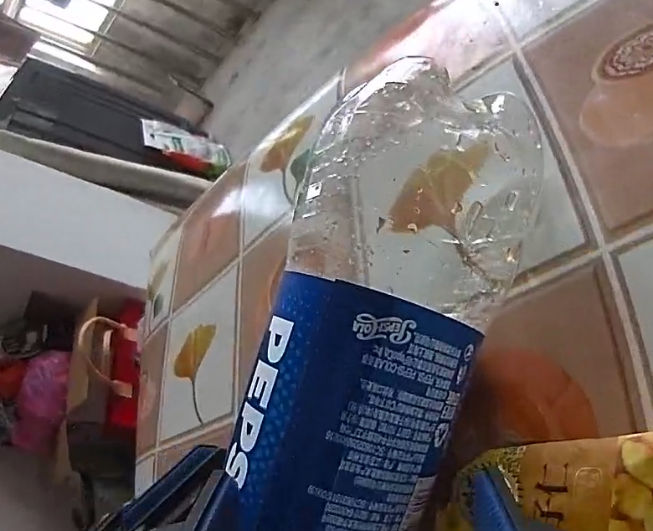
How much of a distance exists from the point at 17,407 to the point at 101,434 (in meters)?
0.27

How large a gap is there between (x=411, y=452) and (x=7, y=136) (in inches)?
59.39

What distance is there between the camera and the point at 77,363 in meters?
1.09

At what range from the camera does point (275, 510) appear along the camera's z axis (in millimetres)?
112

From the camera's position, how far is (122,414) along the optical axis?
1.11m

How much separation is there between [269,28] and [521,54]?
1996mm

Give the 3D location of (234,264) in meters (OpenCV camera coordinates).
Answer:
(-0.053, -0.002, 0.297)

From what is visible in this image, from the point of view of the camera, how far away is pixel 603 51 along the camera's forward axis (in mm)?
146

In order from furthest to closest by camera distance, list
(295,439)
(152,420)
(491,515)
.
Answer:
1. (152,420)
2. (295,439)
3. (491,515)

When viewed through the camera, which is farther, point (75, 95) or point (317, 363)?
point (75, 95)

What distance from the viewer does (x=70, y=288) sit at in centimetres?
121.0

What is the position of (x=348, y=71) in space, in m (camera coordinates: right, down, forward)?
(0.011, -0.109, 0.273)

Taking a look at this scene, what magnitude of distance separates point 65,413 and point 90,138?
0.86 metres

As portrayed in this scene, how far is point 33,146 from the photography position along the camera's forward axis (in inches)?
49.54

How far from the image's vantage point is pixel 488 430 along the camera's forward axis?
5.35 inches

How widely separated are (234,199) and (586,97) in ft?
0.76

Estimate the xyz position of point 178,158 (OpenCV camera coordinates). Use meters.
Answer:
(-0.457, -0.343, 1.542)

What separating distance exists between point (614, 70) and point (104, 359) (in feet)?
3.91

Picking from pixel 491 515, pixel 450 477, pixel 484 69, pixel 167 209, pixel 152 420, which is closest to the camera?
pixel 491 515

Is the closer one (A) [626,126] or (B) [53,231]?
(A) [626,126]

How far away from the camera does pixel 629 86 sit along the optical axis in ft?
0.44

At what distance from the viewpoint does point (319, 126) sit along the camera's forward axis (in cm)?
27.5

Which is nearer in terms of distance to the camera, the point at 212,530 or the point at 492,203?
the point at 212,530
